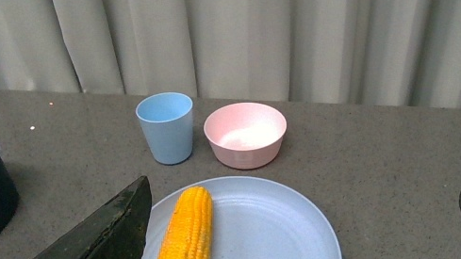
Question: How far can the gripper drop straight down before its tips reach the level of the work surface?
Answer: Approx. 280 millimetres.

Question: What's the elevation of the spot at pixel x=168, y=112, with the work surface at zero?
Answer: Approx. 58 millimetres.

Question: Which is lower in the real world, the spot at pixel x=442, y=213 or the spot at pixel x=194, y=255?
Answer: The spot at pixel x=442, y=213.

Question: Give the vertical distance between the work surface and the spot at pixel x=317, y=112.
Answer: Approx. 0 millimetres.

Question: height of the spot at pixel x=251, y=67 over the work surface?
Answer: Approx. 67 millimetres.

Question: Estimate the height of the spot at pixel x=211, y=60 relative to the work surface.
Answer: Approx. 70 millimetres.

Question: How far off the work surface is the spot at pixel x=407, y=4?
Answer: Approx. 179 millimetres.

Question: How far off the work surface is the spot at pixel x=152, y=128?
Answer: Approx. 70 millimetres.

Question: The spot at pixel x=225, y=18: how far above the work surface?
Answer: Approx. 153 millimetres.

